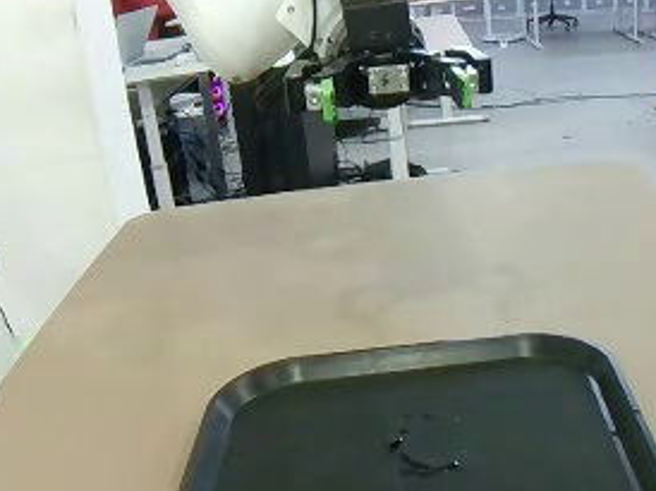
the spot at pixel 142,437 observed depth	54.6 centimeters
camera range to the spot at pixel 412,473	45.6 centimeters
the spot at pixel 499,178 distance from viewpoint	91.9 centimeters
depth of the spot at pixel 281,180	307.0 centimeters
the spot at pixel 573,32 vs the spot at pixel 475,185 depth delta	494.4 centimeters
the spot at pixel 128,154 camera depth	211.7 centimeters
